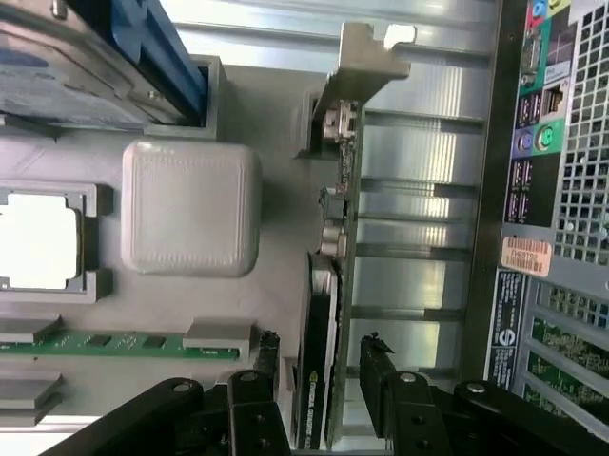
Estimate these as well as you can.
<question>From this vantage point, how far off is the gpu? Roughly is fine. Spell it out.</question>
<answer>fifteen centimetres</answer>
